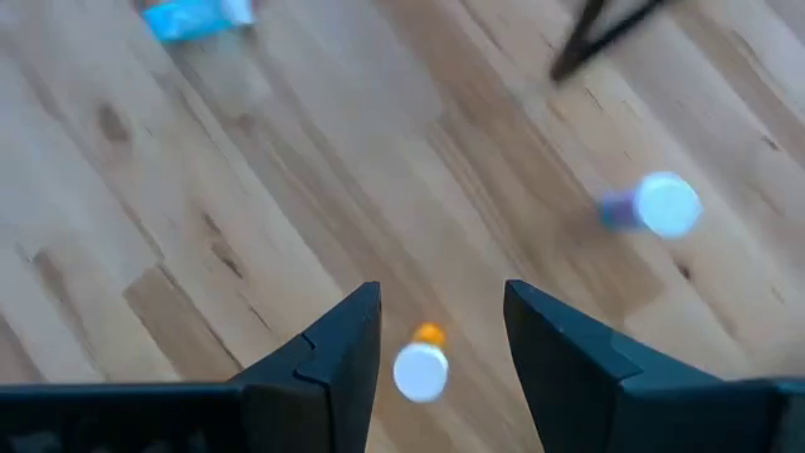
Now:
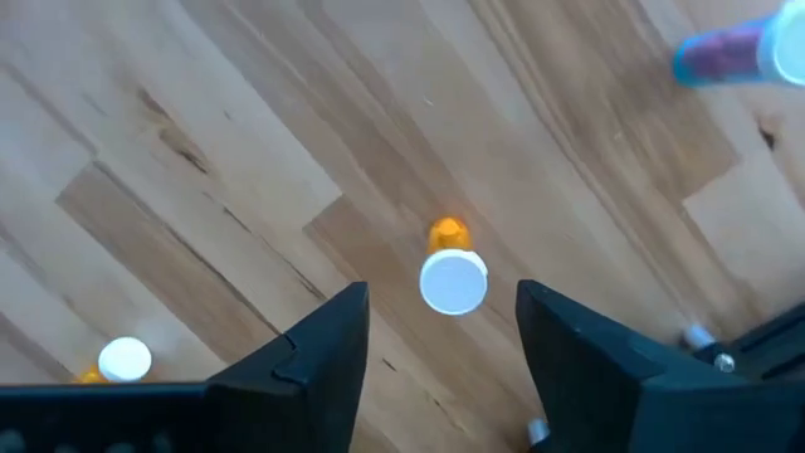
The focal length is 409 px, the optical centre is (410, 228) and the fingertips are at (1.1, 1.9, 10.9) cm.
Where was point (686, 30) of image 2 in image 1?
[606, 189]
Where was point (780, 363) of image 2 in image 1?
out of view
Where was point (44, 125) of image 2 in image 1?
[131, 235]
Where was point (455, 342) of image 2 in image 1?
[424, 427]
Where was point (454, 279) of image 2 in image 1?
[421, 370]
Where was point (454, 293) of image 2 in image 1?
[420, 380]
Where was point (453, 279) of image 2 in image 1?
[421, 370]
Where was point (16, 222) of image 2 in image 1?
[90, 307]
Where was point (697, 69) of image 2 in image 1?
[614, 217]
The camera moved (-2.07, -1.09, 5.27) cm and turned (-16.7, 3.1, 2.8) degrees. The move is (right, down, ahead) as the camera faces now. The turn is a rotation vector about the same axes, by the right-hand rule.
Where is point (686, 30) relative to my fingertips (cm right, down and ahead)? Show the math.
Same point in image 1: (606, 189)
Lens distortion: small
With the camera's turn undone = (606, 189) rotated by (16.7, -3.1, -2.8) degrees = (588, 54)
Disparity in x = 588 − 686 = -98 px
Pixels from centre = 588 − 410 = 178 px
Depth = (focal length × move right − pixels from centre × move ahead) / disparity = (409 × (-2.07) − 178 × 5.27) / (-98) = (-846.63 − 938.06) / (-98) = -1784.69 / (-98) = 18.2 cm
Right of the camera ≈ 12.5 cm
Down from the camera ≈ -8.9 cm
Offset = (right, down, depth) − fingertips = (12.5, -8.9, 18.2) − (1.1, 1.9, 10.9) = (11.4, -10.8, 7.3) cm
Between the fingers? no
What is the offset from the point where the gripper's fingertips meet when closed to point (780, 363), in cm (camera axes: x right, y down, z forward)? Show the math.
Same point in image 1: out of view, so can't triangulate
Estimated depth ≈ 20.6 cm
Right of the camera ≈ 18.9 cm
Down from the camera ≈ 6.9 cm
Offset = (right, down, depth) − fingertips = (18.9, 6.9, 20.6) − (1.1, 1.9, 10.9) = (17.8, 5.0, 9.7) cm
Between the fingers? no
